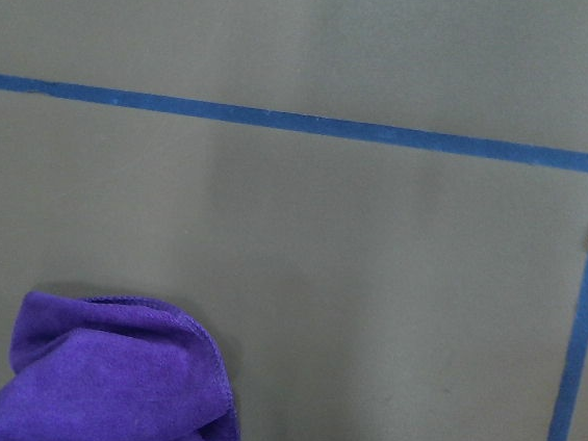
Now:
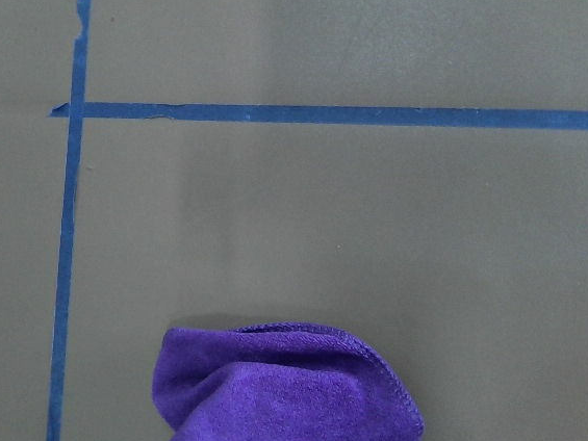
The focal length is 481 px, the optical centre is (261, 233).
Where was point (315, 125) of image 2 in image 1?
[175, 116]
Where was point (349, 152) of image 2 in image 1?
[202, 145]
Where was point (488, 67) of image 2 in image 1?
[332, 78]
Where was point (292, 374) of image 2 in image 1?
[126, 344]
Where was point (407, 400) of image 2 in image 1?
[222, 376]
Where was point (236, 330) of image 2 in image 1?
[86, 299]
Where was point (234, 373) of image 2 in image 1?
[72, 338]
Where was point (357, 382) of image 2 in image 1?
[186, 355]
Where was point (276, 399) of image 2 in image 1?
[104, 365]
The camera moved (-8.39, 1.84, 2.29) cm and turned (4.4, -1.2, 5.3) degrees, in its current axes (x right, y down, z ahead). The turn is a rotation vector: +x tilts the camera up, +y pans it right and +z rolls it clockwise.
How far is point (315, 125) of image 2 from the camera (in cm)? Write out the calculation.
Match in image 1: (175, 116)
Lens distortion: small
Without the rotation = (175, 116) rotated by (-4.4, 1.2, -5.3) degrees = (178, 163)
Parallax in x = 178 - 315 = -137 px
Pixels from centre = 178 - 261 = -83 px
Depth = (focal length * move right - pixels from centre * move ahead) / parallax = (481 * (-8.39) - (-83) * 2.29) / (-137) = (-4035.59 - (-190.07)) / (-137) = -3845.52 / (-137) = 28.1 cm
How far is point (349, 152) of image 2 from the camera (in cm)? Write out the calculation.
Match in image 1: (202, 145)
Lens distortion: small
Without the rotation = (202, 145) rotated by (-4.4, 1.2, -5.3) degrees = (207, 188)
Parallax in x = 207 - 349 = -142 px
Pixels from centre = 207 - 261 = -54 px
Depth = (focal length * move right - pixels from centre * move ahead) / parallax = (481 * (-8.39) - (-54) * 2.29) / (-142) = (-4035.59 - (-123.66)) / (-142) = -3911.93 / (-142) = 27.5 cm
